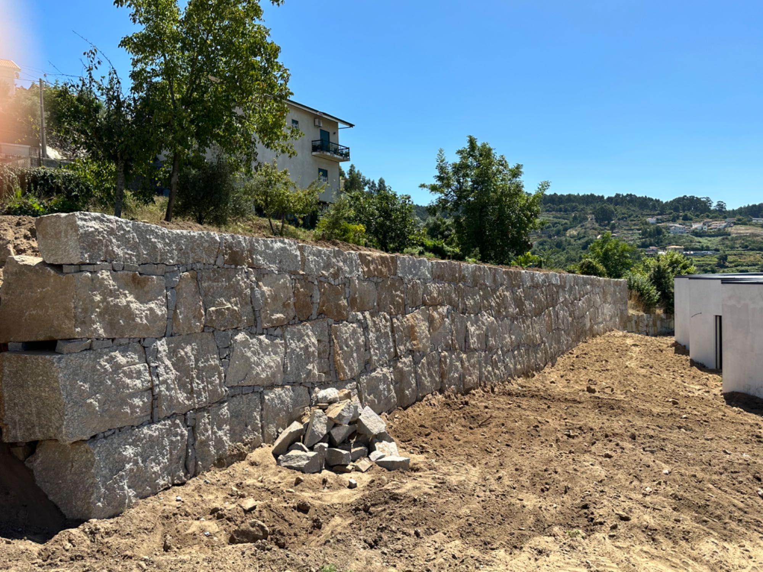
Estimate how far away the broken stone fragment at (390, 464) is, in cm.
492.6
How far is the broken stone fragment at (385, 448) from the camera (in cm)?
517.2
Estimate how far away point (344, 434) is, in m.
4.94
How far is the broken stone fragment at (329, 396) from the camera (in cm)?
540.6
